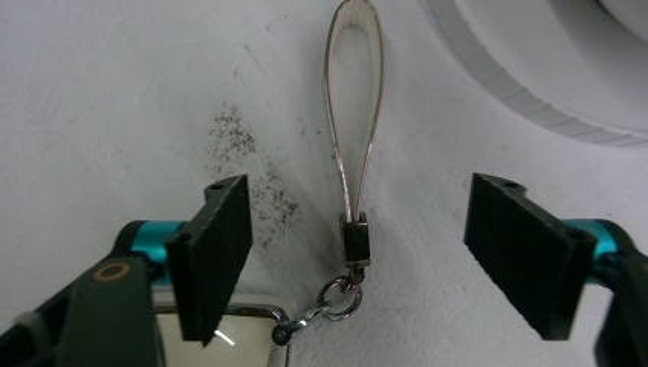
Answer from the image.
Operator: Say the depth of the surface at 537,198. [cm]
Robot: Approx. 12.8 cm
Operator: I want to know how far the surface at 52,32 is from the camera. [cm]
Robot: Approx. 12.3 cm
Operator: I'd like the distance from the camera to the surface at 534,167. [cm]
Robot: Approx. 12.9 cm
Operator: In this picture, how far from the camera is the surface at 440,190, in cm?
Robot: Approx. 12.7 cm
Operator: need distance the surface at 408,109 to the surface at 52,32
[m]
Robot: Approx. 0.137 m
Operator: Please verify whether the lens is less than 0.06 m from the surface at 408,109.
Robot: No
